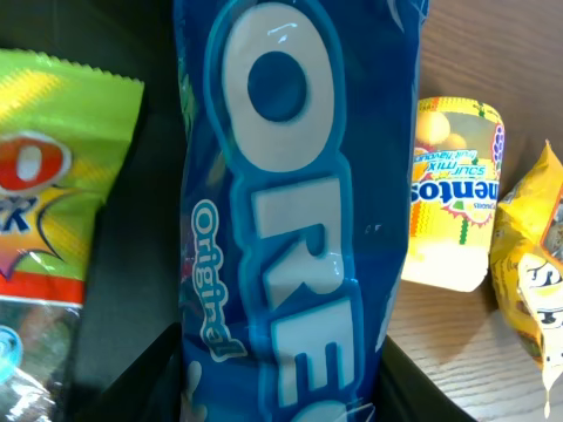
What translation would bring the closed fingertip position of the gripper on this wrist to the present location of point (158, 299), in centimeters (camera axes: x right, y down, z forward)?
(-4.8, 0.3, 6.3)

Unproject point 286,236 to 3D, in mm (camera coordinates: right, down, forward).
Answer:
(1, 4, 66)

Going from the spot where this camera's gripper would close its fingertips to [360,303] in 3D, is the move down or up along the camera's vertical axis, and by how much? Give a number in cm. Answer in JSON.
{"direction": "up", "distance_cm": 1.7}

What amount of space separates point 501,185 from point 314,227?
0.271 m

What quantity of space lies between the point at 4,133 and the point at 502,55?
12.64 inches

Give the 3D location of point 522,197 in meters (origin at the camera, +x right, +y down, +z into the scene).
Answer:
(0.170, -0.010, 0.272)

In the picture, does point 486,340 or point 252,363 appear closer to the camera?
point 252,363

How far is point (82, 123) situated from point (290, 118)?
90mm

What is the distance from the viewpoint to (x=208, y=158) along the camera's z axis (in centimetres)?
6.9

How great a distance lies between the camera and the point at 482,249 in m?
0.181

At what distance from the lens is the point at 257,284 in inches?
2.60

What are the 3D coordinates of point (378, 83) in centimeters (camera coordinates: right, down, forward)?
(1.7, -2.3, 6.9)

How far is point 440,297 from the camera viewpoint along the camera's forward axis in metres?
0.251

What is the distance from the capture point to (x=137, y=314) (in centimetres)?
15.4

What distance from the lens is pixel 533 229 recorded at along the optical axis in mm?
262

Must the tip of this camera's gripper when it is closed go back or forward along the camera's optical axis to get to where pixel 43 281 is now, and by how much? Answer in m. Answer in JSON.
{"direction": "forward", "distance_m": 0.030}

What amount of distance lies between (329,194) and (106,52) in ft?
0.423

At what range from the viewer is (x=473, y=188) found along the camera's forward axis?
179 mm

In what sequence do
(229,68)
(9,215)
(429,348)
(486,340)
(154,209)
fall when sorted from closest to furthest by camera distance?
(229,68) → (9,215) → (154,209) → (429,348) → (486,340)

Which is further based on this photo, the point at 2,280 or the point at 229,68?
the point at 2,280

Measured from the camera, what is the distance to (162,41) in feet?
0.529

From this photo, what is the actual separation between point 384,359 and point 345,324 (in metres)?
0.014

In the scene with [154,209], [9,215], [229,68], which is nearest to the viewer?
[229,68]

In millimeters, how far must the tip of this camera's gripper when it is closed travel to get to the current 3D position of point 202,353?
29

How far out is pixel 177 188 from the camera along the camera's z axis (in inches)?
6.38

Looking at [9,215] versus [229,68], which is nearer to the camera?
[229,68]

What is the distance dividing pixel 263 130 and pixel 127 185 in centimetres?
10.4
